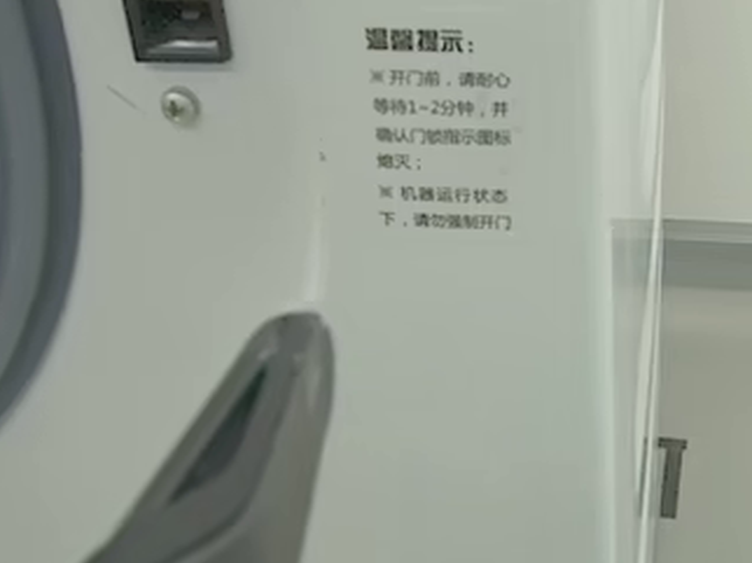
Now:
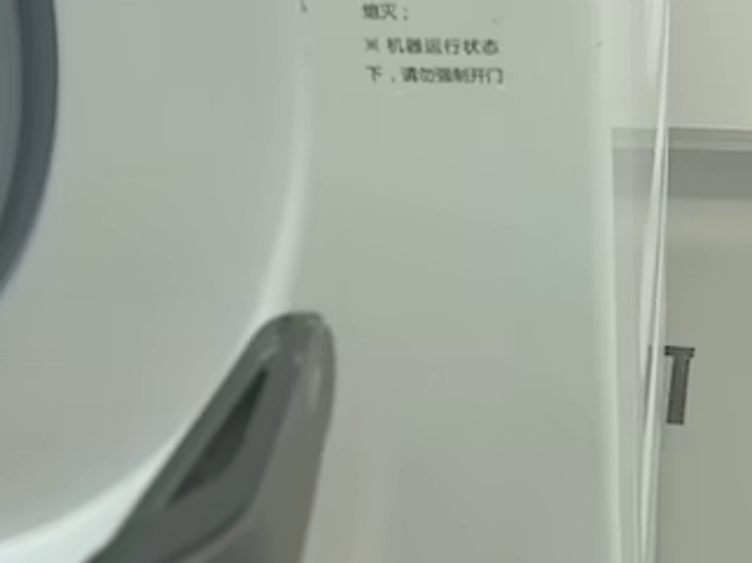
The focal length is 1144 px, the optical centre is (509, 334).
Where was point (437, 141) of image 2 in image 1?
[447, 281]
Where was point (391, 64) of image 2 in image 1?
[403, 210]
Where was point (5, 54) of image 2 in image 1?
[32, 188]
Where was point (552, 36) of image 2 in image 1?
[559, 187]
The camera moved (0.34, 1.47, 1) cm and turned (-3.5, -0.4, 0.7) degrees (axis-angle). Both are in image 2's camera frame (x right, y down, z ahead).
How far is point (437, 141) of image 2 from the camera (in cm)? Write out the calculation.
In image 1: (447, 281)
Lens distortion: small
Corrected for the turn = (447, 281) rotated by (3.5, 0.4, -0.7) degrees = (454, 211)
Disparity in y = 211 - 141 = 70 px
Pixels from centre = 211 - 334 = -123 px
Depth = (focal length * move down - pixels from centre * move ahead) / disparity = (1144 * 1.47 - (-123) * 1) / 70 = (1681.68 - (-123)) / 70 = 1804.68 / 70 = 25.8 cm
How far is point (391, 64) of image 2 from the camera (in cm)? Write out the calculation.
In image 1: (403, 210)
Lens distortion: small
Corrected for the turn = (403, 210) rotated by (3.5, 0.4, -0.7) degrees = (408, 140)
Disparity in y = 140 - 64 = 76 px
Pixels from centre = 140 - 334 = -194 px
Depth = (focal length * move down - pixels from centre * move ahead) / disparity = (1144 * 1.47 - (-194) * 1) / 76 = (1681.68 - (-194)) / 76 = 1875.68 / 76 = 24.7 cm
